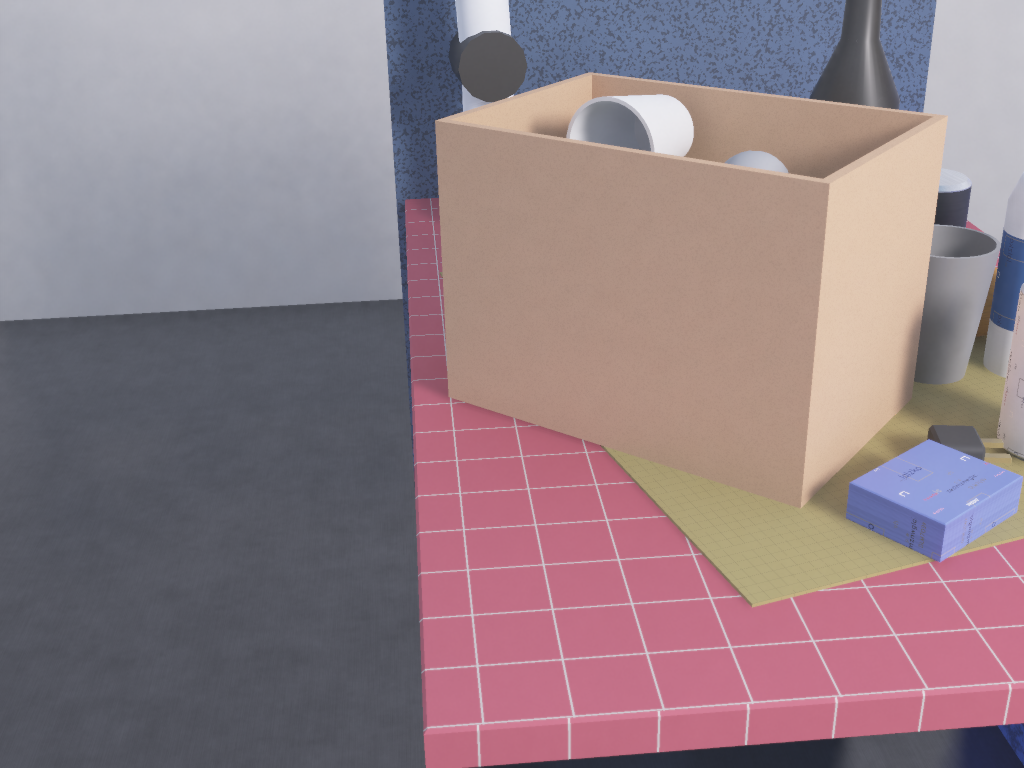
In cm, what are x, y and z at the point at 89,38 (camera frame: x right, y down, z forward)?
(-103.1, -84.3, 302.2)

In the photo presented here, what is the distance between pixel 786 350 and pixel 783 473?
87 mm

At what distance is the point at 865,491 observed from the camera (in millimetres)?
784

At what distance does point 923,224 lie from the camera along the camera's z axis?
880mm

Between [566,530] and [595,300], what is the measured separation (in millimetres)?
164

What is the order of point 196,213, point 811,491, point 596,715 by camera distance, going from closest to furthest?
point 596,715 < point 811,491 < point 196,213

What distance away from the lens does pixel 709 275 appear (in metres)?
0.794

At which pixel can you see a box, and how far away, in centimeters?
[933,499], 76.9 centimeters

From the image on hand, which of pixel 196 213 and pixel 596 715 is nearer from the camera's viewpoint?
pixel 596 715

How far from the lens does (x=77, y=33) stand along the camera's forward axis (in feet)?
9.889

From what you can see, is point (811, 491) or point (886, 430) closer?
point (811, 491)

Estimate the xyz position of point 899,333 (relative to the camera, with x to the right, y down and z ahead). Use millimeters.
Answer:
(280, -37, 896)

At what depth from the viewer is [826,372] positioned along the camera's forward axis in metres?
0.794

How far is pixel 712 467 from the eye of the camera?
848mm

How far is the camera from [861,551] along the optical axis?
30.26 inches

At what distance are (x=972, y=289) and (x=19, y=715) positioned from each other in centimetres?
153.6

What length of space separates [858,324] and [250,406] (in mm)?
2145

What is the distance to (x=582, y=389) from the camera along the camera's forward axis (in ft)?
2.932
